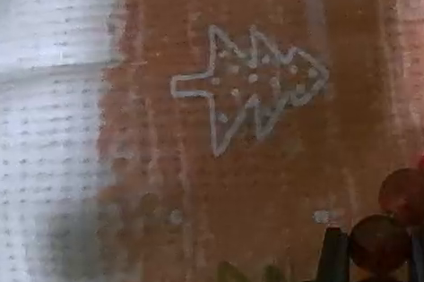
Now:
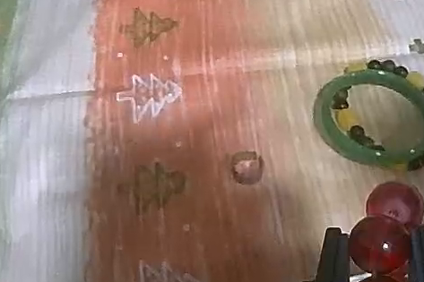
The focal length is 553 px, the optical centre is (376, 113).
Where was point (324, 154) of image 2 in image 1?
out of view
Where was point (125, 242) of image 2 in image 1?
out of view
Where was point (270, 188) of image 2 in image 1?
out of view
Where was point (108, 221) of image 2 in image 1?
out of view
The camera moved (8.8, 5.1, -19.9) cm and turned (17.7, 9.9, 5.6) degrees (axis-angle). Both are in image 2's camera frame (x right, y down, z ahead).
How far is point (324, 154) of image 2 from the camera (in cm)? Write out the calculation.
In image 1: out of view, so can't triangulate
Depth by eye ≈ 33.1 cm
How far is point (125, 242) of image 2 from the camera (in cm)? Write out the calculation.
In image 1: out of view, so can't triangulate
Depth by eye ≈ 27.3 cm
